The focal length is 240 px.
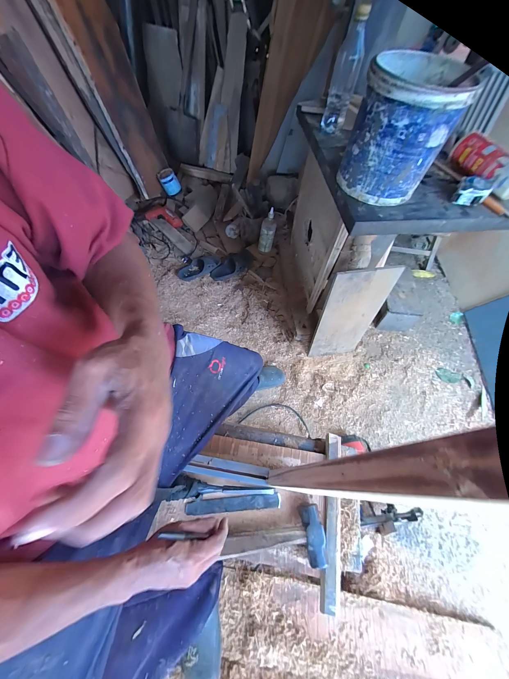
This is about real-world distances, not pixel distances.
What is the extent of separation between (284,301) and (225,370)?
0.930m

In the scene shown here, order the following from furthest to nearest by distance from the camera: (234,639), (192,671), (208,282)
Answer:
(208,282)
(234,639)
(192,671)

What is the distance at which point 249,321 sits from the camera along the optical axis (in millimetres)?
1356

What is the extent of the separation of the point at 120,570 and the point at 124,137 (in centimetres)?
231.5

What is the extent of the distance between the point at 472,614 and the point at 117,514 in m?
1.439

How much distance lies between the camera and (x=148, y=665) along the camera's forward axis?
0.455 m

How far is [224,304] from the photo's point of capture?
141.5cm

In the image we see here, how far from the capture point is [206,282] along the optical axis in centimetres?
147.6

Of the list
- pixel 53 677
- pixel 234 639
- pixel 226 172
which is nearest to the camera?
pixel 53 677

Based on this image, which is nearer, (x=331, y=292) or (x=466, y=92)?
(x=466, y=92)

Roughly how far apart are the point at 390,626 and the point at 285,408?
75.8 cm

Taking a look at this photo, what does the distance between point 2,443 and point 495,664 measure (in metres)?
1.513

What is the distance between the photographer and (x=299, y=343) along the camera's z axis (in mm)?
1278

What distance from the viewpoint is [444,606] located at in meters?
0.881

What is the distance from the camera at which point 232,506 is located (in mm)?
540

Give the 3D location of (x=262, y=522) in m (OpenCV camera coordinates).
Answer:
(0.018, 0.408, 0.540)

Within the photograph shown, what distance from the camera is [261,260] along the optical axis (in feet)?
5.094

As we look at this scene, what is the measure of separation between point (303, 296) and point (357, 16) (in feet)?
3.259

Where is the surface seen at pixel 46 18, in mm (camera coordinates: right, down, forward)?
(-1111, -1712, 1289)

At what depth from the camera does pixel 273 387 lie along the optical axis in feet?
3.958

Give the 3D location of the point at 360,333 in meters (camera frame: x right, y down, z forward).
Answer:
(0.527, -0.027, 1.197)

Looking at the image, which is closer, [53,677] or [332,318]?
[53,677]
